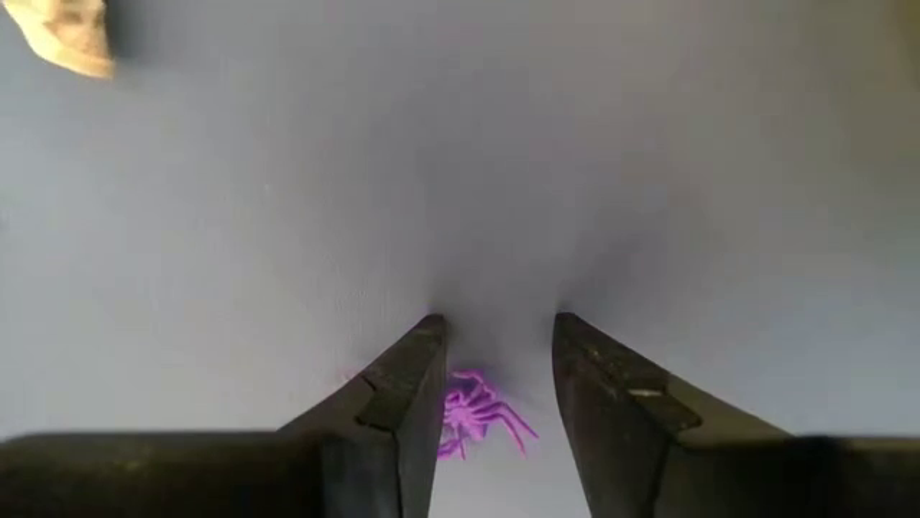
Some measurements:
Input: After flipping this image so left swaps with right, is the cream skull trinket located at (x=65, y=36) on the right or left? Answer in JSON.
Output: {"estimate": "right"}
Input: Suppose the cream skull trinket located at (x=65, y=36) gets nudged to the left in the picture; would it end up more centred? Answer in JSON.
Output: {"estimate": "no"}
